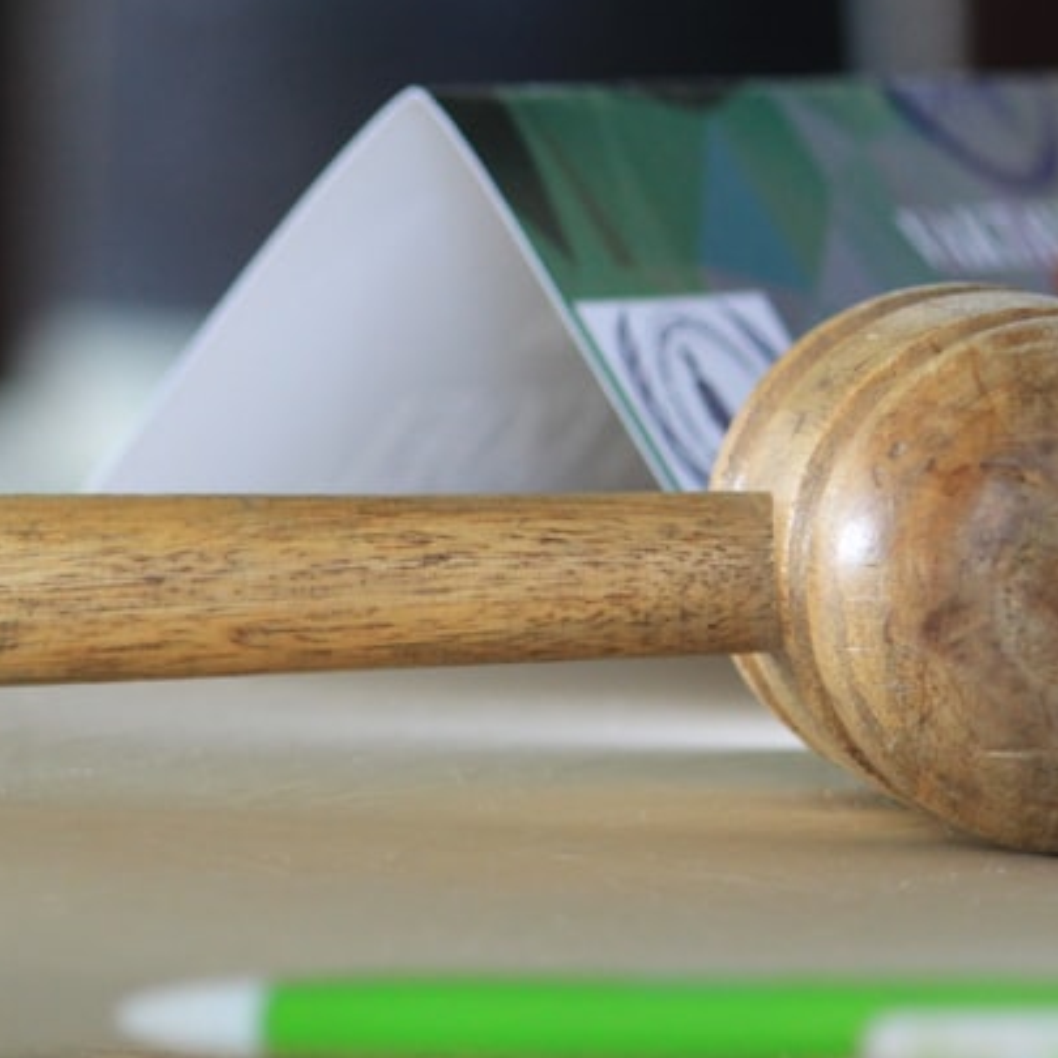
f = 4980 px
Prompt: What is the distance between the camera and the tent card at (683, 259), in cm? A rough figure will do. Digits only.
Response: 69

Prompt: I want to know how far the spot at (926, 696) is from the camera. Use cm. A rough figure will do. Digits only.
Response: 61

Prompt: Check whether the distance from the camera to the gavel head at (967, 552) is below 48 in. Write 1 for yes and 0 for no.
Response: 1

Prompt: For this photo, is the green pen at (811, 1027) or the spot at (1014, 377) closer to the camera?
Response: green pen at (811, 1027)

